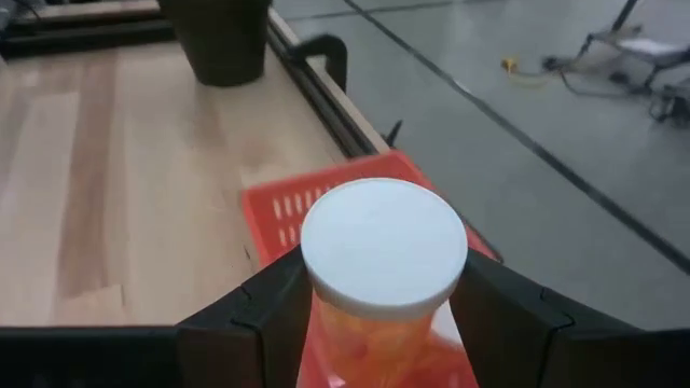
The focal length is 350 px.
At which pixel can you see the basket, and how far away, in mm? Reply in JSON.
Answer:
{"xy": [283, 210], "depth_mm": 226}

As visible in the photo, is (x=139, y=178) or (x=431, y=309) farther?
(x=139, y=178)

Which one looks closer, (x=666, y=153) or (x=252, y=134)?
(x=252, y=134)

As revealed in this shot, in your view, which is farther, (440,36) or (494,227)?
(440,36)

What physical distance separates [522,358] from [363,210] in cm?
5.3

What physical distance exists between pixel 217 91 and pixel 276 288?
1.216 ft

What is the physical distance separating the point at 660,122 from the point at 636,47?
2.212 ft

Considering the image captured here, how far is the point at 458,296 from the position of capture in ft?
0.30

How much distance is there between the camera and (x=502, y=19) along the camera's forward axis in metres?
2.94

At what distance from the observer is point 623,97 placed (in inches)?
85.10

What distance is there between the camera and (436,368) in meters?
0.15

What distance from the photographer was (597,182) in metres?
1.60

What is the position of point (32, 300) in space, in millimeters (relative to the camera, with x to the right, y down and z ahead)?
(-194, 64, 215)

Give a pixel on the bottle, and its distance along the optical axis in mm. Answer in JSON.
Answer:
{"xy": [384, 264], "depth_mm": 89}

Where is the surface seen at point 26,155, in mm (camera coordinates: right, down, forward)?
(-280, -36, 304)

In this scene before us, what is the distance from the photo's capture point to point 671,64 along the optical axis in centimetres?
223.4

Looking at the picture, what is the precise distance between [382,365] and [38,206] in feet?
0.97

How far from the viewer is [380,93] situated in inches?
80.69

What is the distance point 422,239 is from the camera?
0.311 ft
